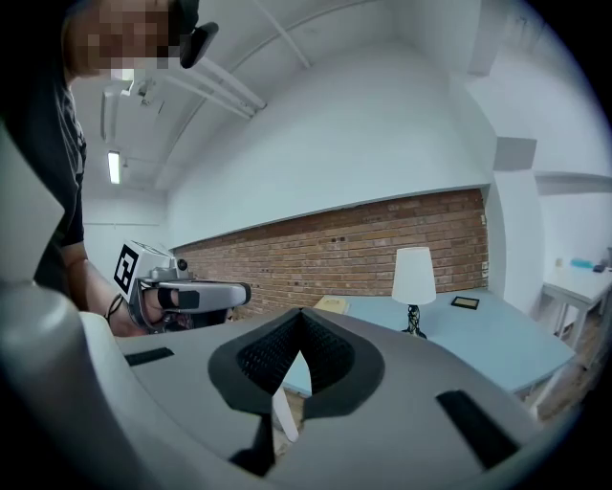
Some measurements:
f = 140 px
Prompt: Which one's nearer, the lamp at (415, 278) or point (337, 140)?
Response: The lamp at (415, 278).

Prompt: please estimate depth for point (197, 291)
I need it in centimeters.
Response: 13.5 cm.

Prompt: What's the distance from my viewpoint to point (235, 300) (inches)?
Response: 5.9 in.

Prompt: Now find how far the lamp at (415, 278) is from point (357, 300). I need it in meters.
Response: 0.650 m.

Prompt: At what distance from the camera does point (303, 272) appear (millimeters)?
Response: 1256 mm.

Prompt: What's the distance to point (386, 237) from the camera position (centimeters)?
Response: 93.4 cm.

